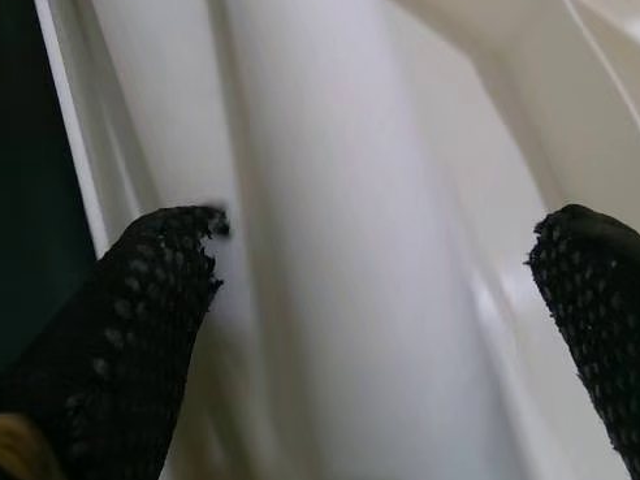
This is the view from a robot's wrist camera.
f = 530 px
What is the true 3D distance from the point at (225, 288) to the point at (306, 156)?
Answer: Straight line: 2.9 cm.
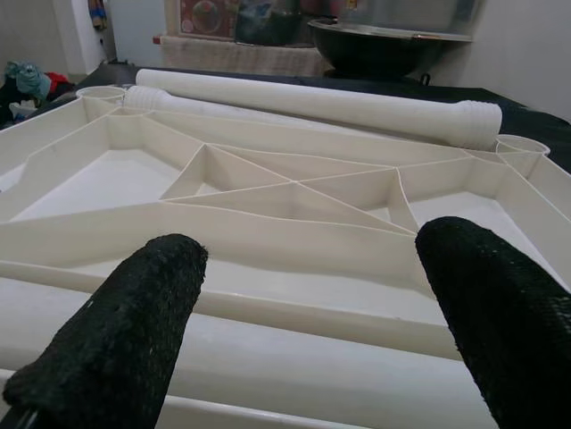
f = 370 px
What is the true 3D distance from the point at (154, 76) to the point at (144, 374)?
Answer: Straight line: 44.4 cm.
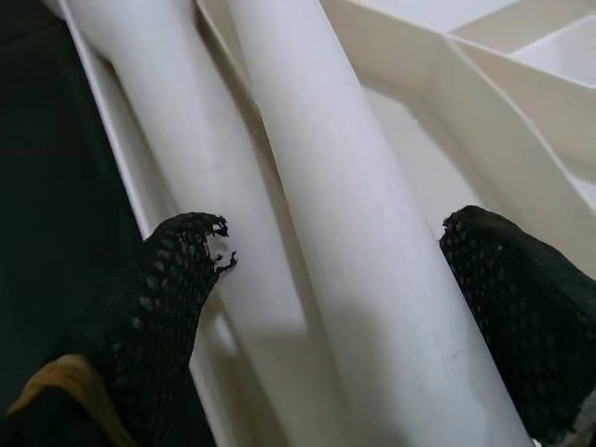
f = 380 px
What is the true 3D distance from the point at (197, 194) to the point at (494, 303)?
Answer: Straight line: 8.1 cm.
